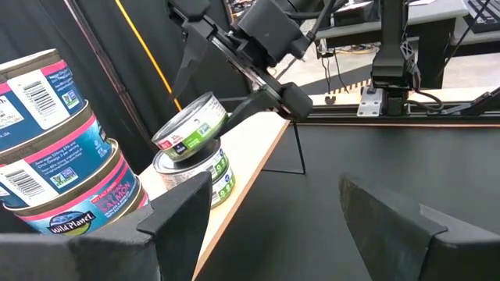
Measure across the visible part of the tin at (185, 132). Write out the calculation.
Physical size ~ 8.0 cm
Endpoints: (164, 152), (220, 103)
Size in the image = sqrt((220 - 164)**2 + (152 - 103)**2) = 74 px
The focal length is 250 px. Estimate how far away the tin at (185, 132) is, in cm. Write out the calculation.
Distance = focal length * physical size / size in the image = 250 * 8.0 / 74 = 27.0 cm
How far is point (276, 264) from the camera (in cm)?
38.7
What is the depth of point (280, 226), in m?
0.447
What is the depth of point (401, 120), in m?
0.599
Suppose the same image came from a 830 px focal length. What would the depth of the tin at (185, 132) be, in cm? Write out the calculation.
Distance = focal length * physical size / size in the image = 830 * 8.0 / 74 = 89.7 cm
